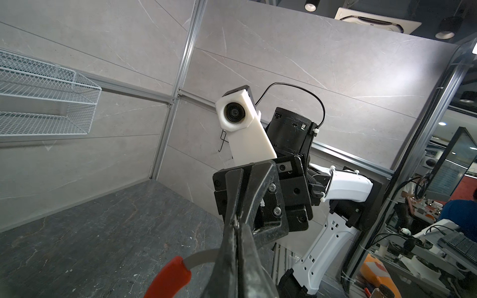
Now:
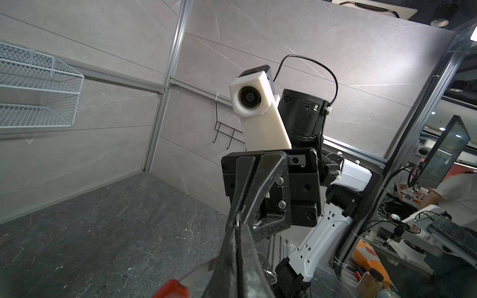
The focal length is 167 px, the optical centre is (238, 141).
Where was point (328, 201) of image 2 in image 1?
[331, 211]
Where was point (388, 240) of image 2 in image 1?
[400, 256]
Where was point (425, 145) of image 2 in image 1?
[435, 157]
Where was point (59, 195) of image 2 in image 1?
[71, 200]
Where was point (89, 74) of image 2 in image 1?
[105, 86]
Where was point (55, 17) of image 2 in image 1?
[78, 36]
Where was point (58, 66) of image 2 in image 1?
[78, 79]
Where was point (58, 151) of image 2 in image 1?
[73, 157]
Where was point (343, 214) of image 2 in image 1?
[347, 224]
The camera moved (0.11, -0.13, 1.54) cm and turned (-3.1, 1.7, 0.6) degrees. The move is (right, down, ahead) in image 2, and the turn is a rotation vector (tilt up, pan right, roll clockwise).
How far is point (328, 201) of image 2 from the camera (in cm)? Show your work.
In image 1: (331, 211)
Lens distortion: small
Without the rotation = (331, 211) rotated by (3.1, -1.7, -0.6) degrees = (323, 199)
Parallax in x = 323 − 328 = -5 px, too small to triangulate
Estimated depth ≈ 45.7 cm
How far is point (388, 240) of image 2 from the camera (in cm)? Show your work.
In image 1: (400, 256)
Lens distortion: small, but non-square pixels can throw off triangulation
Estimated depth ≈ 108.5 cm
